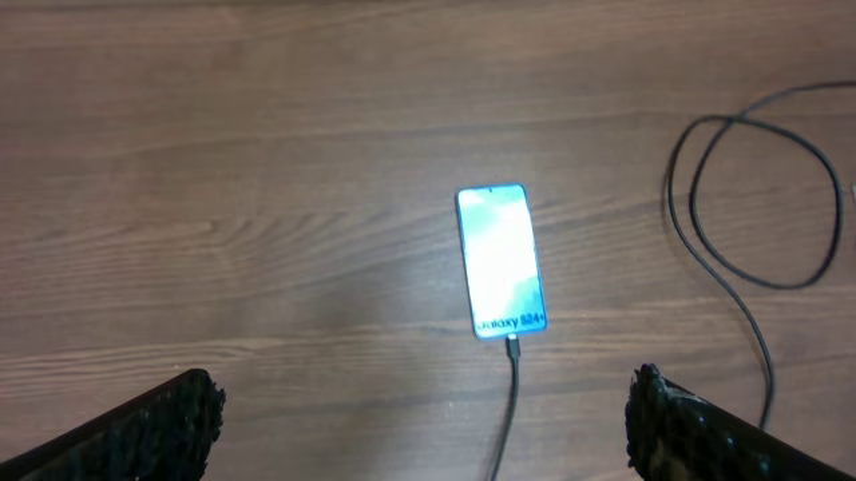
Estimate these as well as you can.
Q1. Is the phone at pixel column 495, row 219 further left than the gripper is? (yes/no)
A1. No.

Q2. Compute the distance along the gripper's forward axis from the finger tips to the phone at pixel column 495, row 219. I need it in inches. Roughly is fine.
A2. 14 inches.

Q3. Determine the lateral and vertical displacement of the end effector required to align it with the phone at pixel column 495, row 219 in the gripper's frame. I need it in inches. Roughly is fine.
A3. Right 3 inches, down 4 inches.

